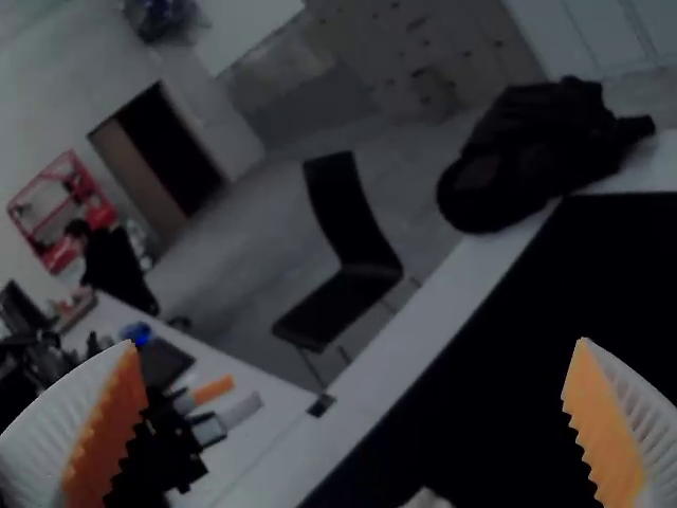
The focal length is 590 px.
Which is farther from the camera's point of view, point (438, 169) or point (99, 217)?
point (99, 217)

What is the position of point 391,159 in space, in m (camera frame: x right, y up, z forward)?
(0.381, 0.883, 4.839)

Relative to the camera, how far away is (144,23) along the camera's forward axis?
20.202 feet

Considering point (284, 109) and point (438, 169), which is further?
point (284, 109)

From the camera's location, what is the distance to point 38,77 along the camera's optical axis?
17.771 feet

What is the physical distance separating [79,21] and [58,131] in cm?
143.4

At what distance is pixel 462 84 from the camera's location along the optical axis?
443.4cm

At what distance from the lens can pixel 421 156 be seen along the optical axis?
447.9cm

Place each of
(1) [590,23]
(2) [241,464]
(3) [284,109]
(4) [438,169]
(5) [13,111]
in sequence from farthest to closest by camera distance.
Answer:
(3) [284,109], (5) [13,111], (4) [438,169], (1) [590,23], (2) [241,464]

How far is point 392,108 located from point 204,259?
2351mm

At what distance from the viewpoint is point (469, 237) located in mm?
1165

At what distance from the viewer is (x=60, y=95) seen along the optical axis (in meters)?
5.62

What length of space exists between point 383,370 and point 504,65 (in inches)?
144.85

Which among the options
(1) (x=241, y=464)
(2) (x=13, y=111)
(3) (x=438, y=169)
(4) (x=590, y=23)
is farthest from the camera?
(2) (x=13, y=111)

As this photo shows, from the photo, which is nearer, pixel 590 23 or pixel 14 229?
pixel 590 23

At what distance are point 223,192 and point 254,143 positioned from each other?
0.74 meters

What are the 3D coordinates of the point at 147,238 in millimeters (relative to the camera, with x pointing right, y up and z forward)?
(-2297, 304, 6436)

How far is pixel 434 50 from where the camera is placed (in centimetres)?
440.0

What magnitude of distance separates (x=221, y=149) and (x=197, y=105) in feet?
2.17

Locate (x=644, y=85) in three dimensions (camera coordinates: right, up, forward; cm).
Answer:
(186.6, 112.4, 303.3)

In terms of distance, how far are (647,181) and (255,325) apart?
3035 mm

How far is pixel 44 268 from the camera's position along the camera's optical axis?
17.196ft

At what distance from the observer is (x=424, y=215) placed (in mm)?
3493
